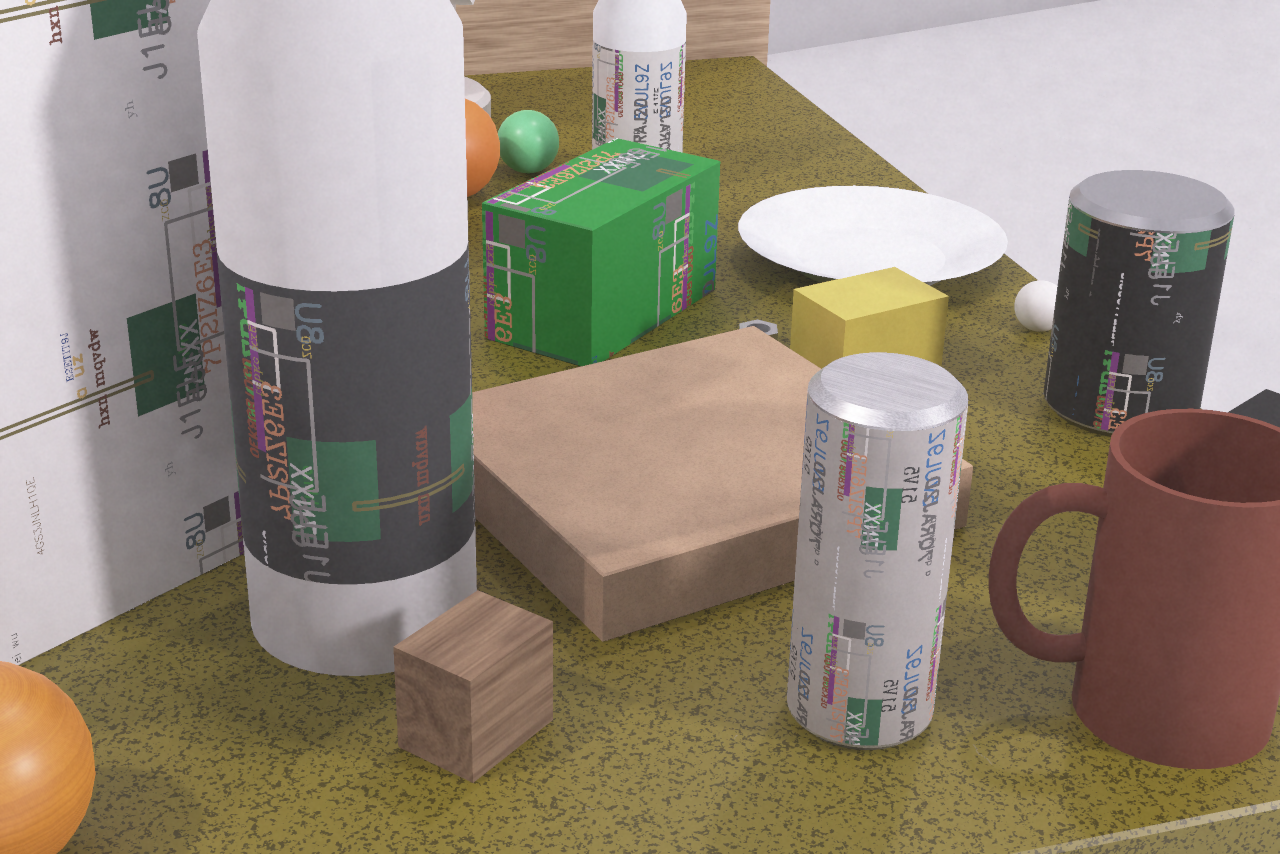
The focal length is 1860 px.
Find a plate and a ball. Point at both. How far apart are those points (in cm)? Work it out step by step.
Plate: pixel (872, 233), depth ≈ 109.4 cm
Ball: pixel (528, 141), depth ≈ 116.2 cm
Offset in the image plane ≈ 21.7 cm
Depth offset = 116.2 - 109.4 = 6.8 cm
Straight-line distance = √(offset in the image plane² + depth offset²) = √(21.7² + 6.8²) = 22.7 cm
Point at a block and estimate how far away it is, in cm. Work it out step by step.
Position in the image: (869, 317)
Edges: (792, 319), (946, 316)
Size in pixels = √((946 - 792)² + (319 - 316)²) = 154 px
Actual size ≈ 7.5 cm
Distance = focal length × actual size / size in pixels = 1860 × 7.5 / 154 = 90.6 cm
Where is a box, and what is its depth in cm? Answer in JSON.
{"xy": [599, 250], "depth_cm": 90.6}
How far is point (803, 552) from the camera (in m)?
0.635
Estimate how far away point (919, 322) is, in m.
0.895
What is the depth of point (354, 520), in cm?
66.0
